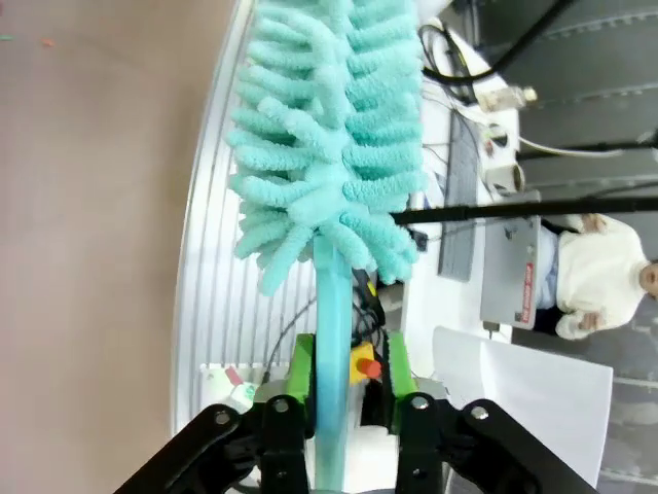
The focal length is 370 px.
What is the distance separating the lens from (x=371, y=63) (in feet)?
0.36

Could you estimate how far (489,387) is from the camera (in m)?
0.60

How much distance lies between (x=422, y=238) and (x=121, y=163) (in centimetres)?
62.9

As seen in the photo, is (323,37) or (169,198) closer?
(323,37)

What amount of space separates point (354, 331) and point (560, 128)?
220.5 cm

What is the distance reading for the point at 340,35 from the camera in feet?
0.35

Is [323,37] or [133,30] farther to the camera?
[133,30]

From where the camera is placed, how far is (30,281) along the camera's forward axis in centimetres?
34.5

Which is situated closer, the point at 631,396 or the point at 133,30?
the point at 133,30

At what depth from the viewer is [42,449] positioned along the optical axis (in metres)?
0.33

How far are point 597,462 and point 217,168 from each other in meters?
0.89

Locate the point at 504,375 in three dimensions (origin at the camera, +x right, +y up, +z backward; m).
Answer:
(0.304, -0.212, -0.575)

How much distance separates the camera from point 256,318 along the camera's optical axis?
2.299 ft

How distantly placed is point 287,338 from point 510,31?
297.4cm

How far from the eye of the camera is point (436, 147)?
87.7 centimetres

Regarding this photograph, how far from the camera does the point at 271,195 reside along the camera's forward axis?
4.38 inches

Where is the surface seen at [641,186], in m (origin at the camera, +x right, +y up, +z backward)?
(1.884, 0.396, -1.663)

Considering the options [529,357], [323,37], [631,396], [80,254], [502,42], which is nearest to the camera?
[323,37]

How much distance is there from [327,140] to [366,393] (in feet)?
2.51

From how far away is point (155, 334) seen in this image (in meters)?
0.45

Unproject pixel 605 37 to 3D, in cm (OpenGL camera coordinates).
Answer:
(188.2, 146.5, -172.3)

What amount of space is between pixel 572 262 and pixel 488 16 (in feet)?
7.68

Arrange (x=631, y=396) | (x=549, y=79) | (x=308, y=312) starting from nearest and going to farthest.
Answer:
(x=308, y=312) < (x=631, y=396) < (x=549, y=79)
